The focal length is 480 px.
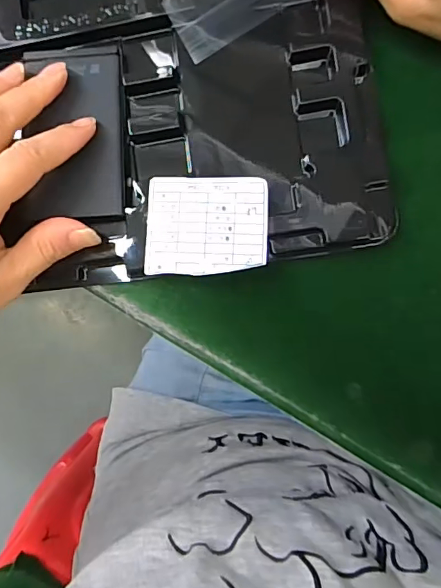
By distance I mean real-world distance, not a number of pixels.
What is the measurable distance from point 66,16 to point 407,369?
258 mm

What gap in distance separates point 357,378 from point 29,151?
19.4 cm

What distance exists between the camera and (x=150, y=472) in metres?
0.392

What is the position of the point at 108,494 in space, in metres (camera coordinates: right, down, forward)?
(-0.099, 0.169, 0.422)

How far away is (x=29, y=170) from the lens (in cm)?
21.5

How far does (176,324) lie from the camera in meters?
0.256

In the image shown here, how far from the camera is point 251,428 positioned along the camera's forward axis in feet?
1.322

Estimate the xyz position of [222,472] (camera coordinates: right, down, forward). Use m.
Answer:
(-0.001, 0.123, 0.352)

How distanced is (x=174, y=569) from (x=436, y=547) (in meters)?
0.135

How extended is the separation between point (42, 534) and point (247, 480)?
1.469 ft

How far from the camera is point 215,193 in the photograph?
23.9 cm

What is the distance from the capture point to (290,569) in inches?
9.36

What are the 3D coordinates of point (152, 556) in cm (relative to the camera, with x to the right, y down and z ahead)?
(-3.7, 13.1, 25.4)

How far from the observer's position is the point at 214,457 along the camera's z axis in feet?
1.201

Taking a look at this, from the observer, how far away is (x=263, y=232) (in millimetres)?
237

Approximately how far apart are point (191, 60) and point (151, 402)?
0.308 m

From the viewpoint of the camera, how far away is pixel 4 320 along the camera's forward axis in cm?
102.8

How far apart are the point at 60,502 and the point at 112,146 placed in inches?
23.67
